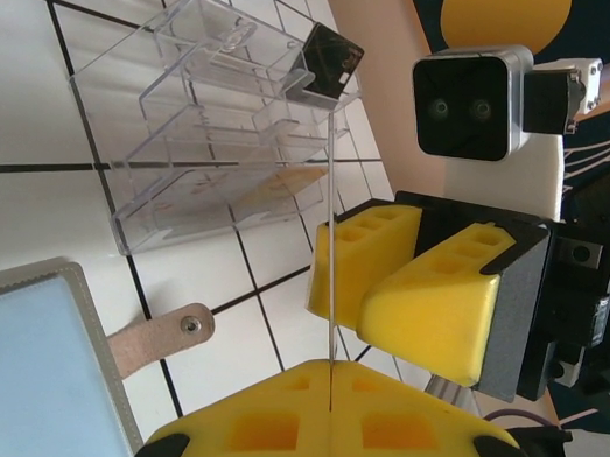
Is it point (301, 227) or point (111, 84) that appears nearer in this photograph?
point (111, 84)

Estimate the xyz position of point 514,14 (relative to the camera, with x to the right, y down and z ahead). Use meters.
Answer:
(0.304, -0.310, 0.643)

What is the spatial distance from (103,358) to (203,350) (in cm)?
7.2

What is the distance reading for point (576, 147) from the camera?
2.057ft

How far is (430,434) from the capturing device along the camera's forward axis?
0.066 m

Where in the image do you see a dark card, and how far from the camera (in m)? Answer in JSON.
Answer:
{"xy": [332, 61], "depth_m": 0.336}

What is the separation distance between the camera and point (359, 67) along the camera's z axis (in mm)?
753

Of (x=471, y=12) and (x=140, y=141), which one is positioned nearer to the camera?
(x=140, y=141)

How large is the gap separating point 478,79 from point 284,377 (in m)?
0.138

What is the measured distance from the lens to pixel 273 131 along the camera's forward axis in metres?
0.308

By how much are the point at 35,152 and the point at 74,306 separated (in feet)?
0.256

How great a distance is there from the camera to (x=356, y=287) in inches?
5.95

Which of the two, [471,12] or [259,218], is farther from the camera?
[471,12]

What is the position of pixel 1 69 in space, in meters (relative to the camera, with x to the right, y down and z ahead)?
(-0.146, -0.077, 0.225)

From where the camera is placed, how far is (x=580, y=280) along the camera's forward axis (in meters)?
0.169

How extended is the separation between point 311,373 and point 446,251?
77 millimetres

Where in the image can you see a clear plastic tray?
(200,121)

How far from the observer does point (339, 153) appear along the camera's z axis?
0.556 meters

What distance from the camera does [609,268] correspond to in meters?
0.163
